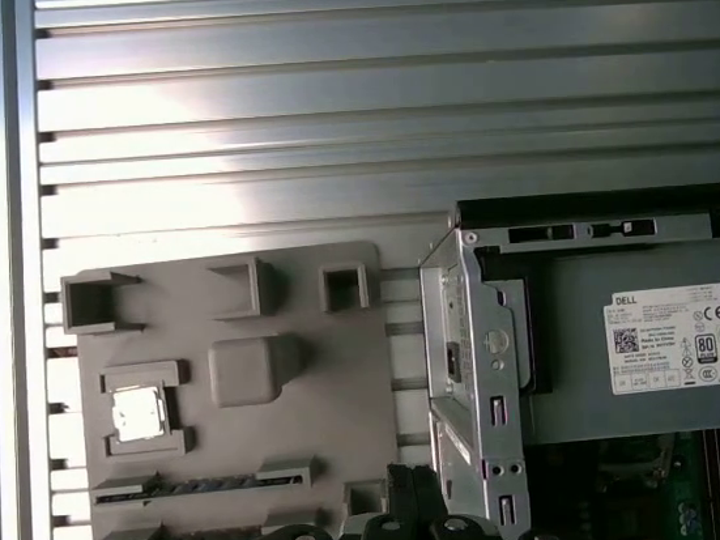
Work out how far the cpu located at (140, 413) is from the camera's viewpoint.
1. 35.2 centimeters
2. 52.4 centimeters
1.

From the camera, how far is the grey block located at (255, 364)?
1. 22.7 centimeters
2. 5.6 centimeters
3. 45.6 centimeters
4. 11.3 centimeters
1.

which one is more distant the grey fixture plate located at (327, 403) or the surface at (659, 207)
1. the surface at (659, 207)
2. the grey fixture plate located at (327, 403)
2.

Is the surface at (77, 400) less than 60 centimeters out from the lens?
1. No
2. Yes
2.

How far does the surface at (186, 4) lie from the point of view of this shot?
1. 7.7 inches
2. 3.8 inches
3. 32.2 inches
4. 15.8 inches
4.

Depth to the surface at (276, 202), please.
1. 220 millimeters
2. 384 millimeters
2.

